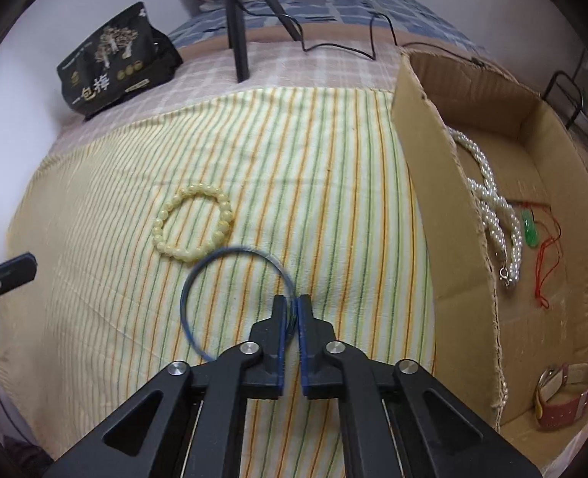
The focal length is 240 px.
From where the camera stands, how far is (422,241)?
12.5cm

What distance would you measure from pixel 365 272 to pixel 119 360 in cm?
17.8

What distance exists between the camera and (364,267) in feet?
0.41

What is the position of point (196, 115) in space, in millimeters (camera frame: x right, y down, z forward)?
(-96, -123, 196)

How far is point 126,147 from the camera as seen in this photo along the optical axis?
0.20 metres

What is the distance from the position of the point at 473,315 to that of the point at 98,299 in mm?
236

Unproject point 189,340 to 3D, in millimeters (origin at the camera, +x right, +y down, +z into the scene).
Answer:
(-62, 60, 120)

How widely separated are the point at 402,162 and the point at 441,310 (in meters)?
0.10

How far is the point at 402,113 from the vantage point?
130 millimetres

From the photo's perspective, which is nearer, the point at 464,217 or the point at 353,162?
the point at 464,217

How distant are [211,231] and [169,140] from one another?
118 mm

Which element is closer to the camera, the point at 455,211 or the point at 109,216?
the point at 455,211

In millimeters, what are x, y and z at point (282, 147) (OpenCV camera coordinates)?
(-9, -67, 164)

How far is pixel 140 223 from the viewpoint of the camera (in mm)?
155

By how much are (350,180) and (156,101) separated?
0.892 feet

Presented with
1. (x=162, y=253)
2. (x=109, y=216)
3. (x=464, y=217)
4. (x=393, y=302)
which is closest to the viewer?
(x=464, y=217)

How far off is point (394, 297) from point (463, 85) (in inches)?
6.84

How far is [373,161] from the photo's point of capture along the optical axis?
150mm

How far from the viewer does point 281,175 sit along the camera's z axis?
0.15 metres

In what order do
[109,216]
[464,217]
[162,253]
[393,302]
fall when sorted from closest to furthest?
[464,217], [393,302], [162,253], [109,216]

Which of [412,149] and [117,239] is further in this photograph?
[117,239]

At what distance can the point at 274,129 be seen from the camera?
0.564ft

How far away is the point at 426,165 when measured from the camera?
10.8cm
